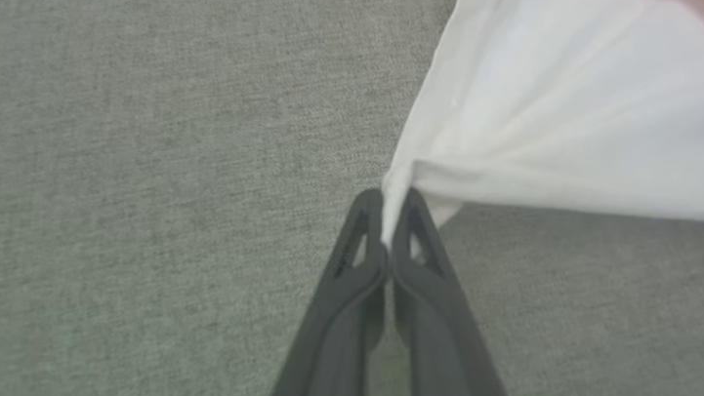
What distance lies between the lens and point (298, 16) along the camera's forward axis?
0.17 metres

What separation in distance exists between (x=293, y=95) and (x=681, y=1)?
0.455 feet

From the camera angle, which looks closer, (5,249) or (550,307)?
(550,307)

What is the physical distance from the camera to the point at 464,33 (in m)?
0.14

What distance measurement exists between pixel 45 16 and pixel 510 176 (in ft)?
0.60

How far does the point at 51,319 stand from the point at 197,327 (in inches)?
1.58

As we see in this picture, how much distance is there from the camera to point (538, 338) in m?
0.12

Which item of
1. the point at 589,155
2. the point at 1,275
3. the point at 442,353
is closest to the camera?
the point at 442,353

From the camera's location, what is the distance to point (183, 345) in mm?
131

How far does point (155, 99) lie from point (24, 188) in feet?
0.15

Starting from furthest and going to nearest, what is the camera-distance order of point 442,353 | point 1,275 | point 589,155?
point 1,275, point 589,155, point 442,353

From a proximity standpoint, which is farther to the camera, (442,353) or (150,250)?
(150,250)

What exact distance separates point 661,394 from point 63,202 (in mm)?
176

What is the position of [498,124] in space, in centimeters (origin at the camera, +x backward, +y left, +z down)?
(-12.5, -4.0, -2.0)

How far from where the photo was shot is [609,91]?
0.428ft

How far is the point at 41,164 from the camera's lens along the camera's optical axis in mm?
158

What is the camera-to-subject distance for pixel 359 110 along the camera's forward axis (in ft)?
0.50

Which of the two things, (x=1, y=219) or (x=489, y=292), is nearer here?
(x=489, y=292)

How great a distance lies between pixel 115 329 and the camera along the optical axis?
0.14 meters

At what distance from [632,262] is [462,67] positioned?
74 mm

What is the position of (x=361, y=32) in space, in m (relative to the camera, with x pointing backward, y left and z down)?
(-0.168, -0.003, -0.059)

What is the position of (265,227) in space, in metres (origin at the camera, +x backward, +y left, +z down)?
(-0.141, 0.024, 0.008)

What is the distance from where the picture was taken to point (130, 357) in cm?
13.2
